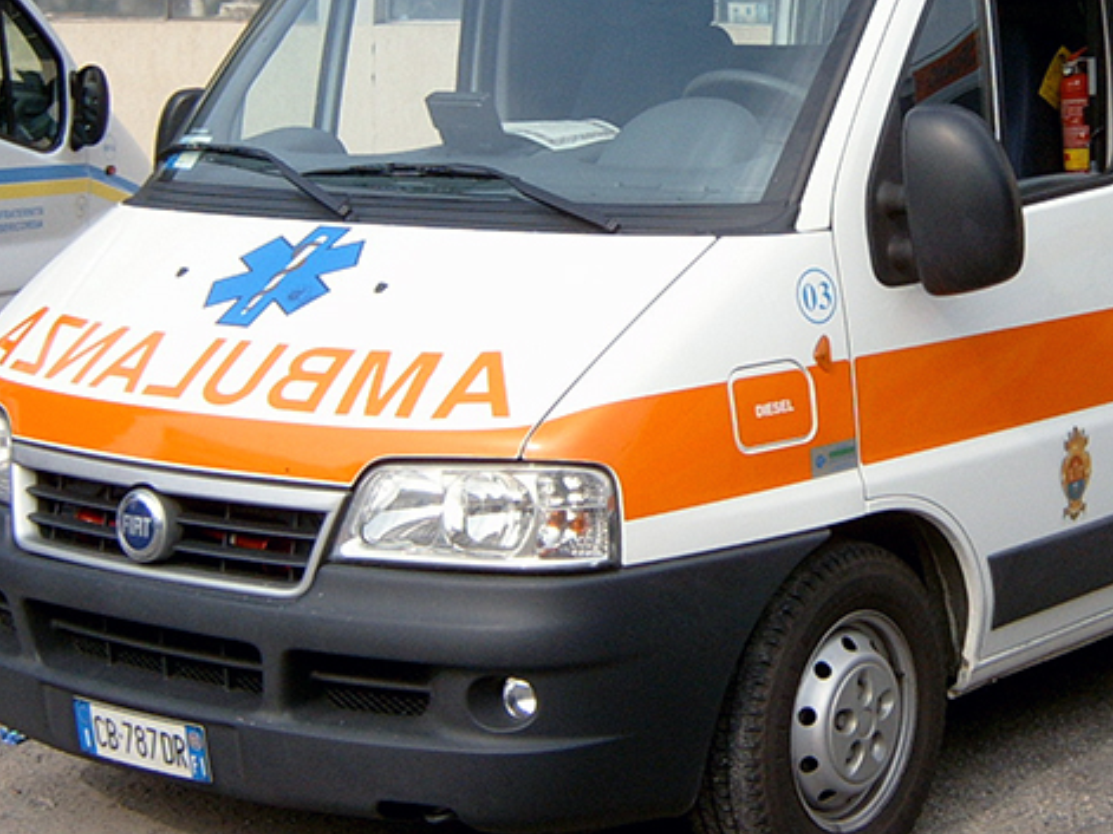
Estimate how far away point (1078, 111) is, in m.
5.355
